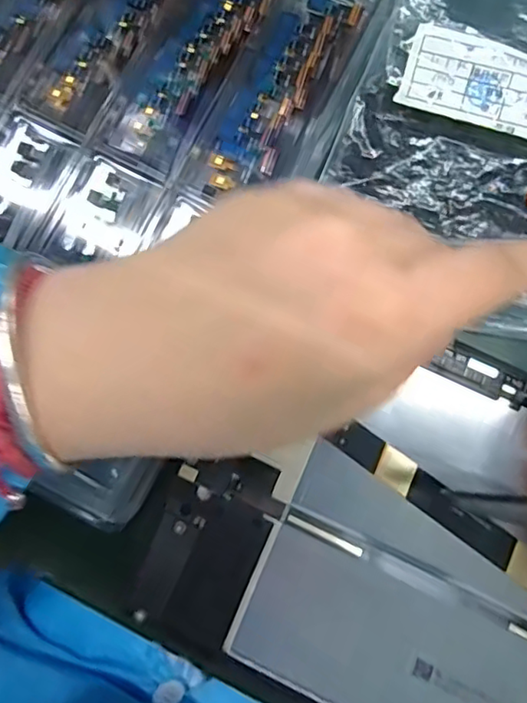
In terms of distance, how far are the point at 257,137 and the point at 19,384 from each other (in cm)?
16.8

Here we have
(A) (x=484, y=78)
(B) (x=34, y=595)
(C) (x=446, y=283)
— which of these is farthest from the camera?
(B) (x=34, y=595)

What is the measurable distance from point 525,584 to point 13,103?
295mm

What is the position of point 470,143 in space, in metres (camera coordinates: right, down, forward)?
(0.094, -0.095, 0.256)

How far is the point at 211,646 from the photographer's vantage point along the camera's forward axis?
0.248 metres

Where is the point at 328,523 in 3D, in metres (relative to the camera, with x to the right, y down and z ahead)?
(0.026, 0.066, 0.254)

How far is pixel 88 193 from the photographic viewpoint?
25.3cm

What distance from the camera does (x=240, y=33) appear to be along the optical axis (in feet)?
0.842

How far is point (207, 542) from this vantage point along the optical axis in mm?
250

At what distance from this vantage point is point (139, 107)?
0.836ft

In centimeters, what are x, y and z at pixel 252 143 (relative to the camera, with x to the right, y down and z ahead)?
(-0.5, -9.5, 25.8)

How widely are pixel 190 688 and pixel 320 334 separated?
328 mm

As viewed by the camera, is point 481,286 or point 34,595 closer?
point 481,286

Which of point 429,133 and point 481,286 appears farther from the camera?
point 429,133

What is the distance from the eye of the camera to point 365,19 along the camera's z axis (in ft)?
0.836

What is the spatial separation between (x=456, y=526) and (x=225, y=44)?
231 mm

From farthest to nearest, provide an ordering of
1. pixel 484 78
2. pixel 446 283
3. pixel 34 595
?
pixel 34 595 > pixel 484 78 > pixel 446 283

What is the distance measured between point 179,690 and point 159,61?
0.356 meters

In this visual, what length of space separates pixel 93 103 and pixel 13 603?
37.1 centimetres

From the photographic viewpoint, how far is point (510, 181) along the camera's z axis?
0.257 metres

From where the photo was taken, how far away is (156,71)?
0.254 meters

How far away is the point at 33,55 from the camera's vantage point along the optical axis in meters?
0.252
